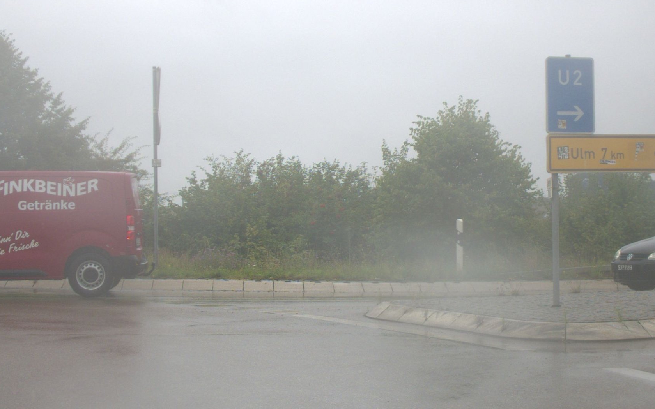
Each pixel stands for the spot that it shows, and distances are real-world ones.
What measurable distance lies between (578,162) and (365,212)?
64.2ft

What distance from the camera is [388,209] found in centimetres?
3173

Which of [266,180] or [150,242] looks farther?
[266,180]

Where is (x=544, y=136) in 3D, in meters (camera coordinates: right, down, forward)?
(2.58, -0.80, 15.90)

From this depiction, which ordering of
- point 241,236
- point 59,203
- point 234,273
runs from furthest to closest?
point 241,236 → point 234,273 → point 59,203

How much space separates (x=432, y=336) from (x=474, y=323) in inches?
39.2

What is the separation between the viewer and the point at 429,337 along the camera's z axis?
15639 mm

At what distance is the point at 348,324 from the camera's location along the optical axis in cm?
1583

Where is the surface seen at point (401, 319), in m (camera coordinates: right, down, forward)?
(0.89, 1.37, 16.00)

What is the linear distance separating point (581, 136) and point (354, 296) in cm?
776

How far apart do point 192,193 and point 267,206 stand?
597 centimetres

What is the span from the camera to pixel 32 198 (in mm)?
19692

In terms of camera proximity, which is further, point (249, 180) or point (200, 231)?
point (249, 180)

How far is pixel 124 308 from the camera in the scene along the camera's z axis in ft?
58.0

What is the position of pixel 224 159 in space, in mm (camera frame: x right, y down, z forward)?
(-2945, -1275, 38157)

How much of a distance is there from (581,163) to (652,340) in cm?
278

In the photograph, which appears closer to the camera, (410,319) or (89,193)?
(410,319)

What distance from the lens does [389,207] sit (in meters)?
32.1

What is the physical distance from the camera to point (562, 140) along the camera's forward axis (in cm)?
1584

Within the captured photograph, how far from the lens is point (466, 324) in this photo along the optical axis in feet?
49.3

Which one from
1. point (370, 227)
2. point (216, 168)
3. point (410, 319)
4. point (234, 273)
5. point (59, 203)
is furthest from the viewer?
point (216, 168)

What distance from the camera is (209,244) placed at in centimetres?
3055

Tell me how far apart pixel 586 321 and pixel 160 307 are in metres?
6.22
